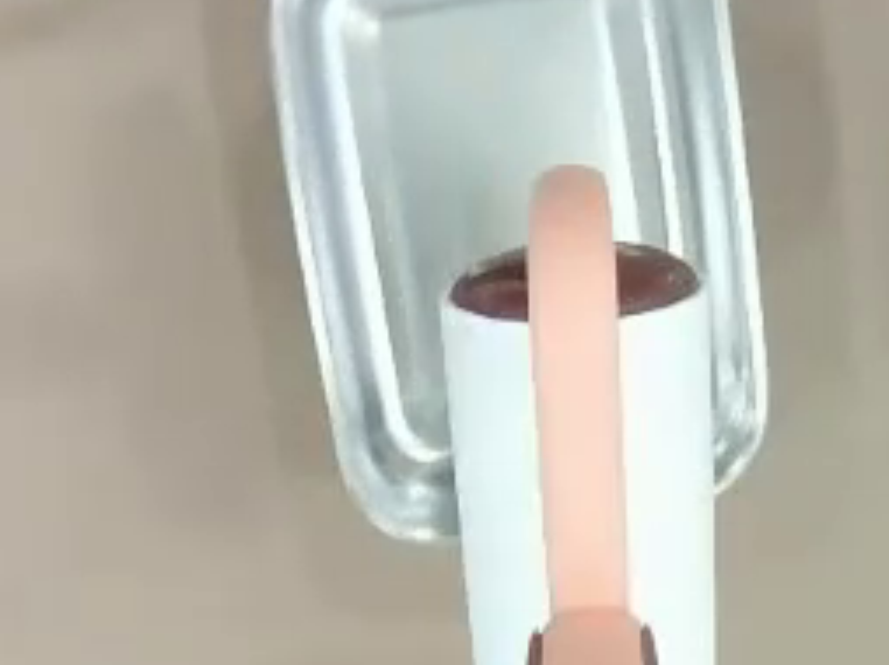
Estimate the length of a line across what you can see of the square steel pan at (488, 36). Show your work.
True span ≈ 12.8 cm
Edges: (298, 233), (743, 178)
Span in the image = √((743 − 298)² + (233 − 178)²) = 448 px
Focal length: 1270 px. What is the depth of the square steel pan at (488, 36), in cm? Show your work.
Distance from the camera = focal length × true span ÷ span in the image = 1270 × 12.8 ÷ 448 = 36.3 cm
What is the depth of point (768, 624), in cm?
45.6
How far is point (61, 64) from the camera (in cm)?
37.3
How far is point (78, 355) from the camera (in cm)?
40.0
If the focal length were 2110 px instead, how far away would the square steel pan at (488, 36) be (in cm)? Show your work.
Distance from the camera = focal length × true span ÷ span in the image = 2110 × 12.8 ÷ 448 = 60.3 cm
